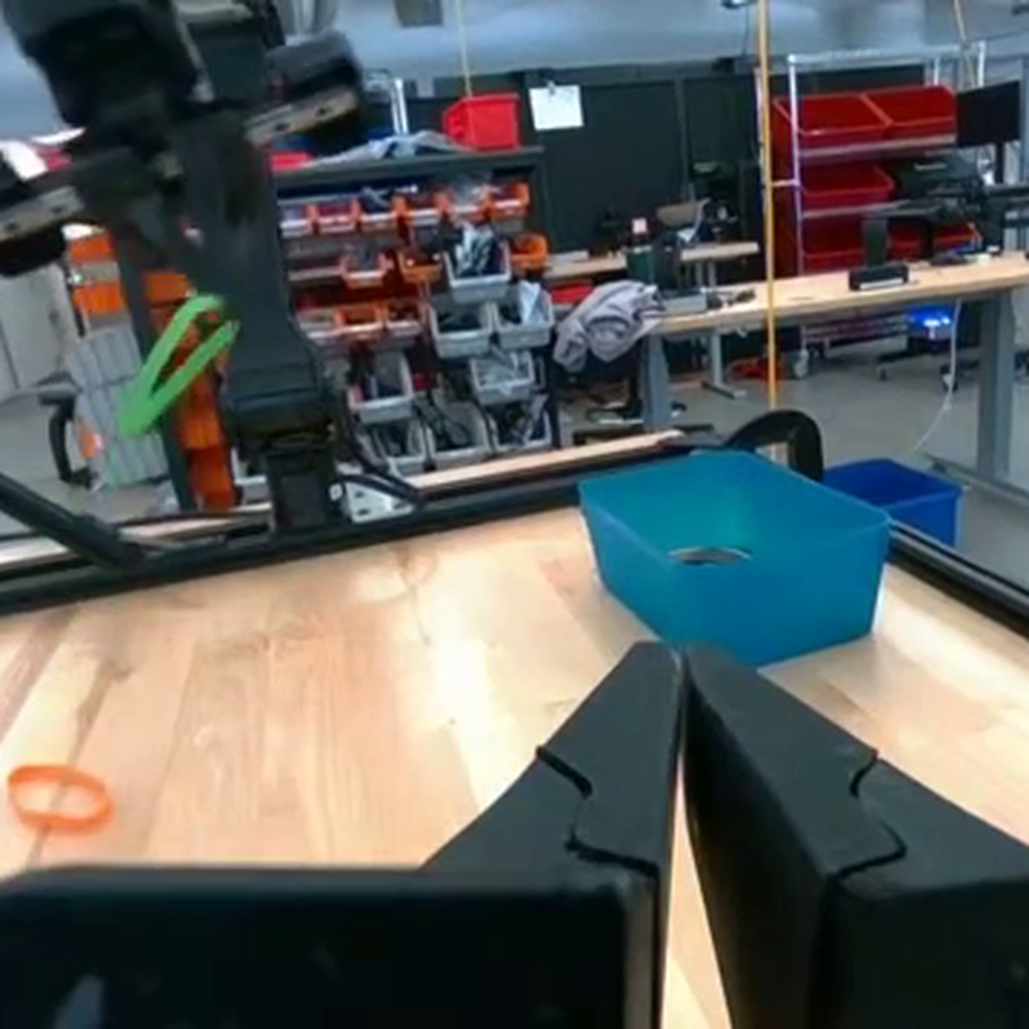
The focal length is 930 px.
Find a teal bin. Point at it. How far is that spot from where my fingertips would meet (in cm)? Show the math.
Where the fingertips would meet: at (669, 677), depth ≈ 10.9 cm
Teal bin: at (704, 590), depth ≈ 47.1 cm
Ahead = object depth - fingertip depth = 47.1 - 10.9 = 36.2 cm
Right of the fingertips ≈ 5.3 cm
Down from the fingertips ≈ 1.7 cm
Distance = √(ahead² + right² + down²) = √(36.2² + 5.3² + 1.7²) = 36.6 cm
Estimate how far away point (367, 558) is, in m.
0.72
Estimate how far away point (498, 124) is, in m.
2.35
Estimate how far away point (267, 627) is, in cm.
61.0
